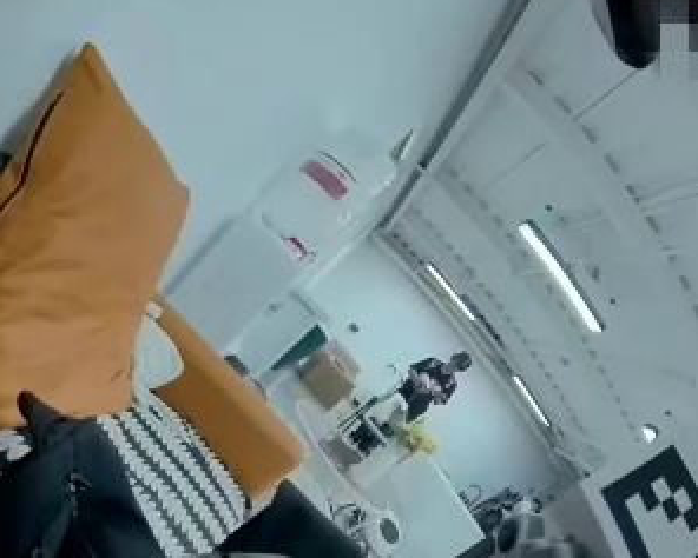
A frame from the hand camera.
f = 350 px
Judging from the image, how far is point (359, 158) from point (126, 74) (m)? Approximately 0.92 meters.
Judging from the image, how far is point (366, 429) from point (404, 344) (m)? Approximately 2.88 meters.
Judging from the image, how far is point (446, 497) from point (161, 140) (m)? Approximately 4.46 meters.
What's the distance from my viewpoint to point (366, 429) (m)? Approximately 3.52 meters.
